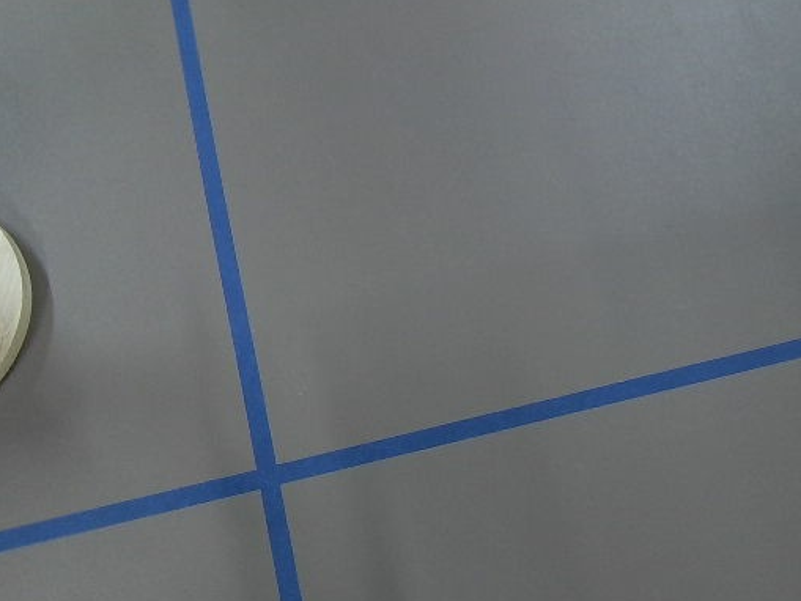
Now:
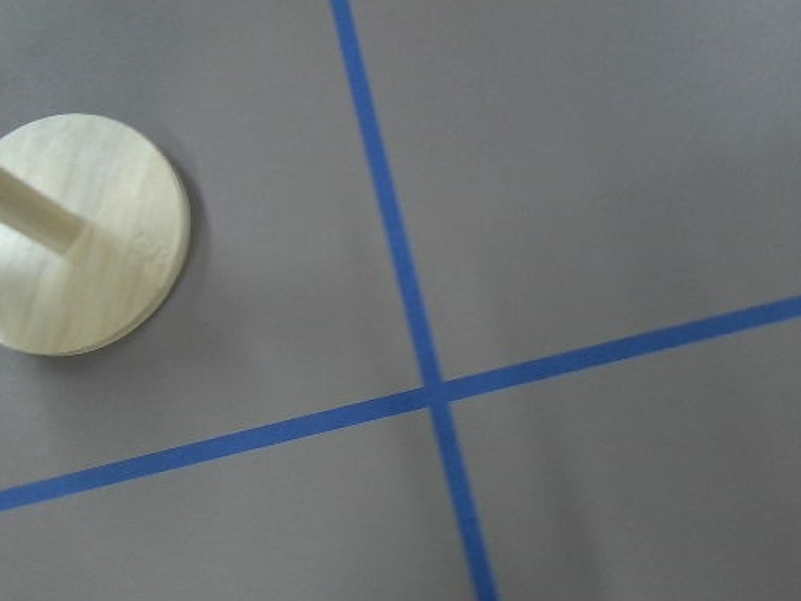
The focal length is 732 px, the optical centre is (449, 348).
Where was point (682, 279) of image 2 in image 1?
[503, 369]
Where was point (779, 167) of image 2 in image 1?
[594, 267]
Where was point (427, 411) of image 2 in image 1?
[259, 493]
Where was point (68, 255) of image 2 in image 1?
out of view
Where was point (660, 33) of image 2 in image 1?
[492, 139]
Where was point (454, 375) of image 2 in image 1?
[287, 458]
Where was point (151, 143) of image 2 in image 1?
out of view
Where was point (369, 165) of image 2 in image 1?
[213, 253]
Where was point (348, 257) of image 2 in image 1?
[189, 341]
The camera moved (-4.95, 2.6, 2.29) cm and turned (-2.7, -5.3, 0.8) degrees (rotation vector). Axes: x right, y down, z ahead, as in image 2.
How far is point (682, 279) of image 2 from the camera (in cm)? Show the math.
Match in image 1: (503, 369)
Lens distortion: small
With the camera's turn undone = (503, 369) rotated by (2.7, 5.3, -0.8) degrees = (572, 333)
Parallax in x = 572 − 682 = -110 px
Pixels from centre = 572 − 449 = 123 px
Depth = (focal length × move right − pixels from centre × move ahead) / parallax = (732 × (-4.95) − 123 × 2.29) / (-110) = (-3623.4 − 281.67) / (-110) = -3905.07 / (-110) = 35.5 cm
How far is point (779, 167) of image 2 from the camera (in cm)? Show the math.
Match in image 1: (594, 267)
Lens distortion: small
With the camera's turn undone = (594, 267) rotated by (2.7, 5.3, -0.8) degrees = (666, 227)
Parallax in x = 666 − 779 = -113 px
Pixels from centre = 666 − 449 = 217 px
Depth = (focal length × move right − pixels from centre × move ahead) / parallax = (732 × (-4.95) − 217 × 2.29) / (-113) = (-3623.4 − 496.93) / (-113) = -4120.33 / (-113) = 36.5 cm
